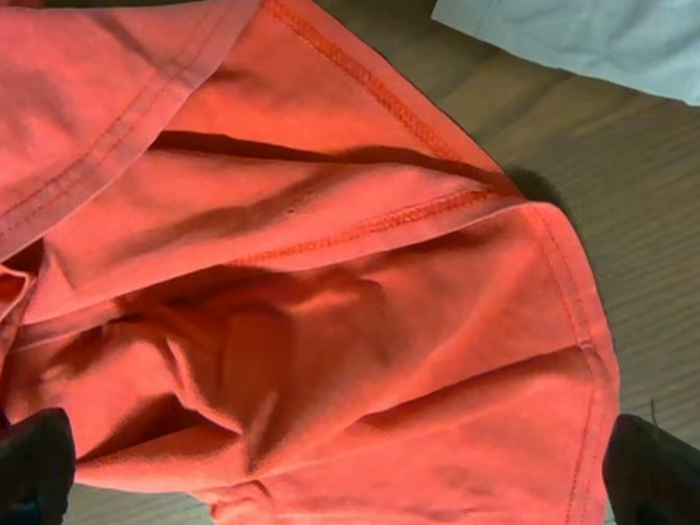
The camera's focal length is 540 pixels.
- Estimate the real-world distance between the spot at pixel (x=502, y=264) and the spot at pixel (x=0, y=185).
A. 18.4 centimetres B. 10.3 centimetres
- A. 18.4 centimetres
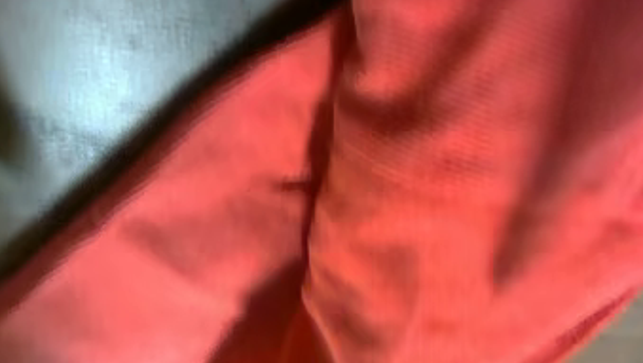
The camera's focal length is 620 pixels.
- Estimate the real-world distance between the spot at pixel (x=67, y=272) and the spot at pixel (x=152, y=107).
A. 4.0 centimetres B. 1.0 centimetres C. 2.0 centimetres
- A. 4.0 centimetres
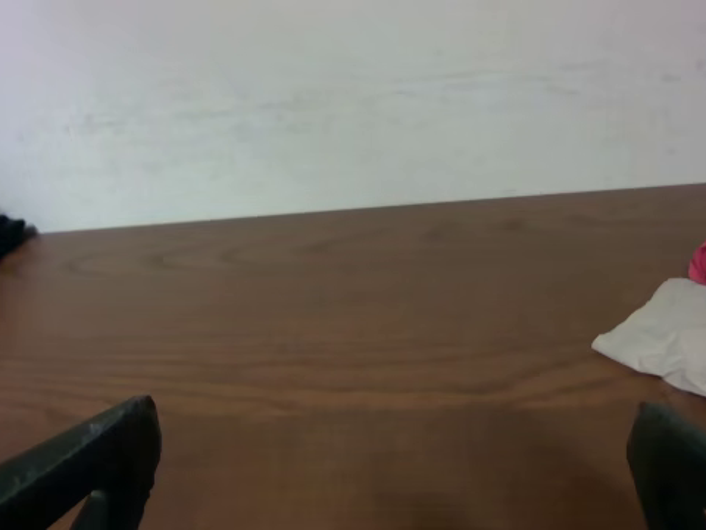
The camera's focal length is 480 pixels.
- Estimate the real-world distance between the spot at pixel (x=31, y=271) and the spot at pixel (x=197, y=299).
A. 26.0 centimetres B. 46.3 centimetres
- A. 26.0 centimetres
